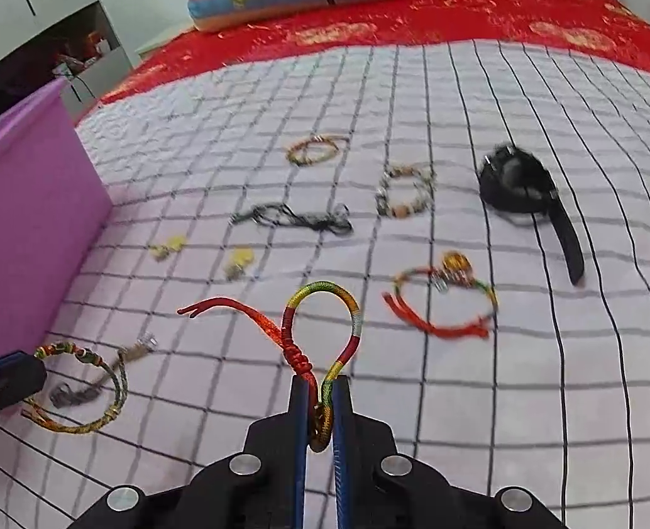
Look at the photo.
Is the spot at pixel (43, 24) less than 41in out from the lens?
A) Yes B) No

B) No

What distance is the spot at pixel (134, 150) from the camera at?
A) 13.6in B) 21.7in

B) 21.7in

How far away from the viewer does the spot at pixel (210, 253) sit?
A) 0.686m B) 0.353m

B) 0.353m

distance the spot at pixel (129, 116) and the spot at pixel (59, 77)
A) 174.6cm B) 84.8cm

A) 174.6cm

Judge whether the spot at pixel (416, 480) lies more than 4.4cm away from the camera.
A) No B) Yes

B) Yes

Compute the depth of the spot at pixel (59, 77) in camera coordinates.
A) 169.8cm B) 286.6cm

A) 169.8cm

